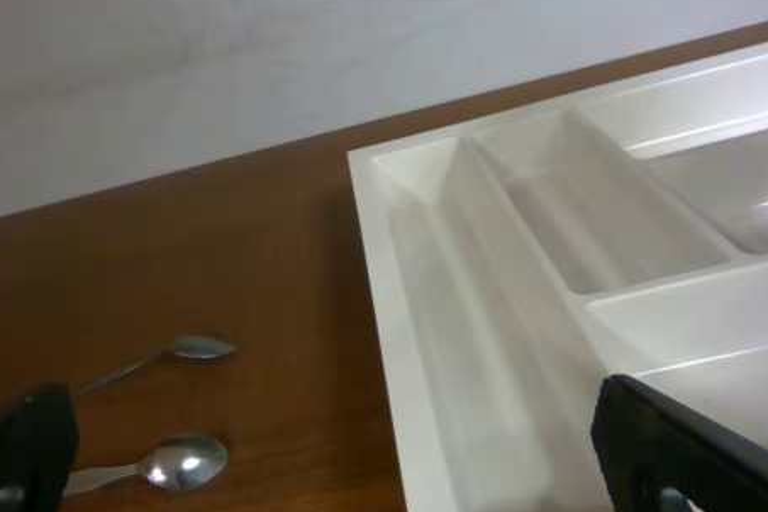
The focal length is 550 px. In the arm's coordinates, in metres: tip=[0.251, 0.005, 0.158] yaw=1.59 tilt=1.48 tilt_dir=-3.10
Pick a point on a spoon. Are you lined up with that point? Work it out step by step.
Spoon: at (185, 463)
Where the gripper would land if lowered vertically: below the picture
Gap right in the picture: about -0.120 m
Gap up in the picture: about 0.109 m
Picture right, in the arm's axes = (cos(yaw), sin(yaw)) = (cos(1.59), sin(1.59)) = (-0.019, 1.000)
Picture up, in the arm's axes = (-sin(yaw), cos(yaw)) = (-1.000, -0.019)
Move = gap right * picture right + gap up * picture up = -0.120 * (-0.019, 1.000) + 0.109 * (-1.000, -0.019) = (-0.107, -0.122) m
New position = tip + move = (0.251, 0.005) + (-0.107, -0.122) = (0.144, -0.117) m
Length of the move = sqrt((-0.107)^2 + (-0.122)^2) = 0.162 m
Lined up (within 0.02 m)? 0.162 >= 0.02, so no
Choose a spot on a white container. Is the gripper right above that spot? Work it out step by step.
White container: at (621, 229)
Where the gripper would land if lowered vertically: below the picture
Gap right in the picture: about 0.149 m
Gap up in the picture: about 0.233 m
Picture right, in the arm's axes = (cos(yaw), sin(yaw)) = (cos(1.59), sin(1.59)) = (-0.019, 1.000)
Picture up, in the arm's axes = (-sin(yaw), cos(yaw)) = (-1.000, -0.019)
Move = gap right * picture right + gap up * picture up = 0.149 * (-0.019, 1.000) + 0.233 * (-1.000, -0.019) = (-0.236, 0.145) m
New position = tip + move = (0.251, 0.005) + (-0.236, 0.145) = (0.015, 0.150) m
Length of the move = sqrt((-0.236)^2 + 0.145^2) = 0.277 m
Lined up (within 0.02 m)? 0.277 >= 0.02, so no
